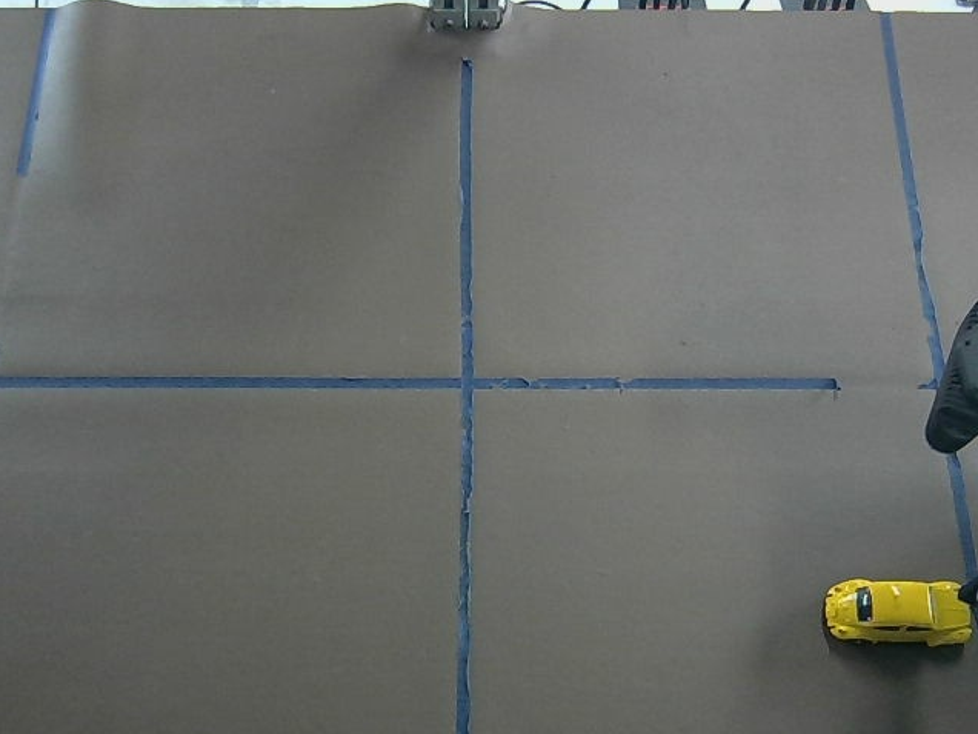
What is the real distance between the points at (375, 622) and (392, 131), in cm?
46.2
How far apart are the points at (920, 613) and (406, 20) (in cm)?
71.4
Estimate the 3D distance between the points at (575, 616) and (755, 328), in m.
0.302
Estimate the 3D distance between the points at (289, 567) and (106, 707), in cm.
16.9
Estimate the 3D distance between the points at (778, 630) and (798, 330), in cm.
26.9
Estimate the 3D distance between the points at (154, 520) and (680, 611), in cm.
42.0
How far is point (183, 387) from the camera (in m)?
0.894
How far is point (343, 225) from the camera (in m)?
0.951
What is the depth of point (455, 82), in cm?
101.4
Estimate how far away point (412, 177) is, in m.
0.975
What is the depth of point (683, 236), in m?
0.948
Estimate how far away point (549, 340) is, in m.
0.910
